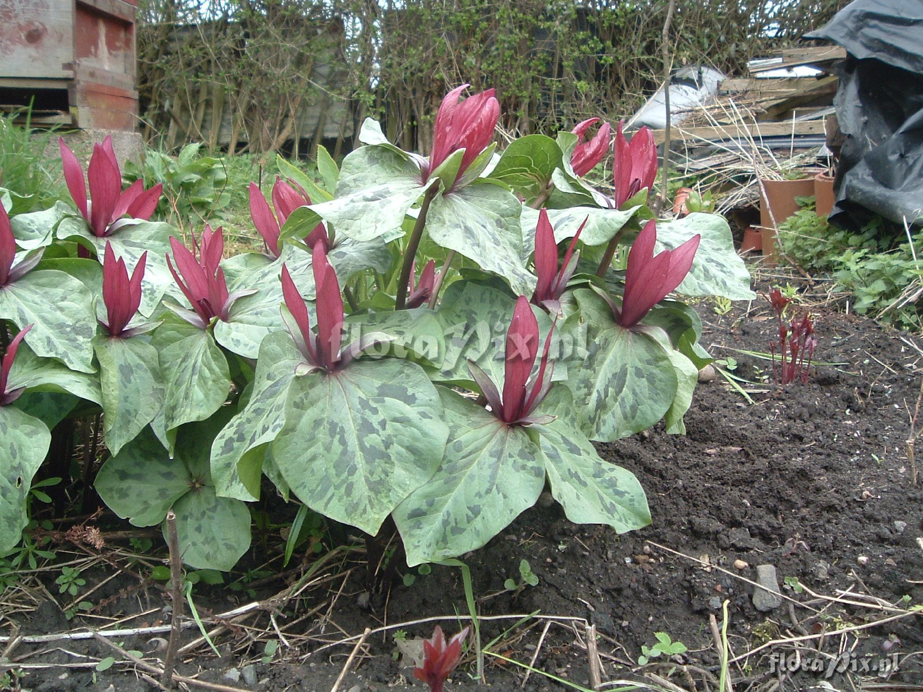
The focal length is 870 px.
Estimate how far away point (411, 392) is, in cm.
55.2
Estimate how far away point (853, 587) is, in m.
0.722
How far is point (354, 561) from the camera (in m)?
0.748
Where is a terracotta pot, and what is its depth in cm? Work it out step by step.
Pixel: (779, 207)
Opposite edges: (762, 253), (791, 180)
Apparent size = √((791 − 762)² + (253 − 180)²) = 79 px
Real size ≈ 17.4 cm
Distance from the camera = focal length × real size ÷ apparent size = 870 × 17.4 ÷ 79 = 191.6 cm
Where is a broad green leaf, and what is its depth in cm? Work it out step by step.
Pixel: (361, 438)
Opposite edges: (296, 493), (429, 381)
Apparent size = √((429 − 296)² + (493 − 381)²) = 174 px
Real size ≈ 10.8 cm
Distance from the camera = focal length × real size ÷ apparent size = 870 × 10.8 ÷ 174 = 54.0 cm
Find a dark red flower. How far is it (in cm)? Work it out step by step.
Pixel: (652, 273)
Opposite edges: (620, 324), (696, 234)
Apparent size = √((696 − 620)² + (324 − 234)²) = 118 px
Real size ≈ 8.2 cm
Distance from the camera = focal length × real size ÷ apparent size = 870 × 8.2 ÷ 118 = 60.5 cm
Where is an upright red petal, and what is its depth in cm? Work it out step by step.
Pixel: (326, 308)
Opposite edges: (321, 242), (332, 369)
Apparent size = √((332 − 321)² + (369 − 242)²) = 127 px
Real size ≈ 8.0 cm
Distance from the camera = focal length × real size ÷ apparent size = 870 × 8.0 ÷ 127 = 54.8 cm
